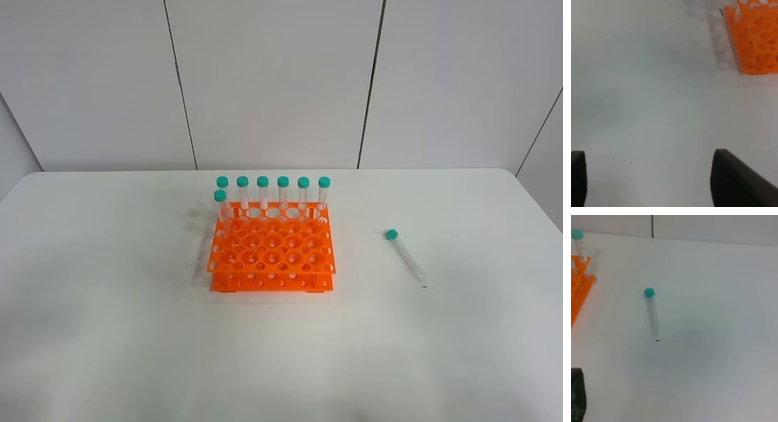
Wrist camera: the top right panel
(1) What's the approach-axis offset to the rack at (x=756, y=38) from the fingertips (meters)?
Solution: Around 0.321 meters forward.
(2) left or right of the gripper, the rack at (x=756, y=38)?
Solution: Right, that's it.
